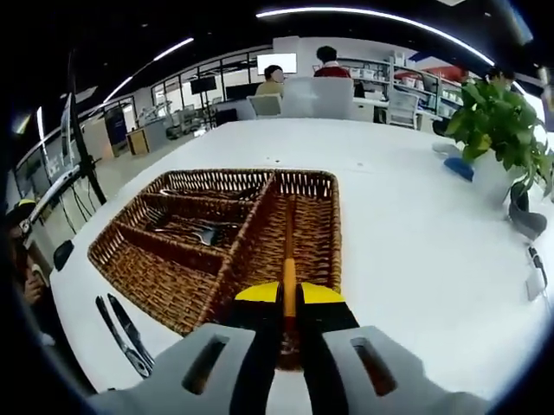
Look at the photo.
Question: How much larger is the depth of pixel (202, 67) than that of the basket at (224, 281) in meters? Leave out the unit.
Answer: 3.99

Question: distance from camera to pixel (378, 81) in meters? Leave out the unit.
Answer: 3.61

Question: Please report the distance between the lens and pixel (171, 155). In meters, please. Leave out the unit.
Answer: 0.61

Question: what's the real distance pixel (202, 67) to the basket at (224, 281)
In meters, please. Leave out the unit.
Answer: 6.38

Question: From the camera, how far is pixel (400, 92) in meters? Leave out the unit.
Answer: 1.91

